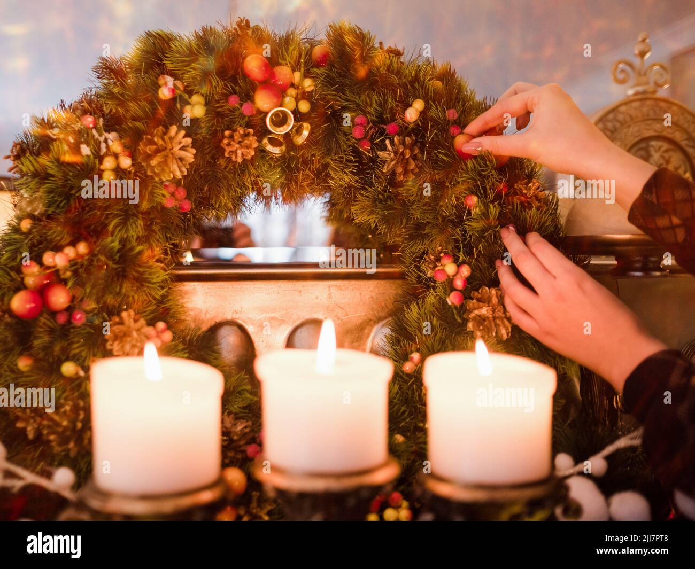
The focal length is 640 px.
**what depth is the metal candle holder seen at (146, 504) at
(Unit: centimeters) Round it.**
32 centimeters

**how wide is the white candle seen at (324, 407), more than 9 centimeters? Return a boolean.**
false

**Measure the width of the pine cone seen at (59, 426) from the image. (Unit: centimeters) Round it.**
5 centimeters

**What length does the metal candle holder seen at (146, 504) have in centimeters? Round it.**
8 centimeters

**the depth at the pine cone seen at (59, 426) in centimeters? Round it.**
44 centimeters

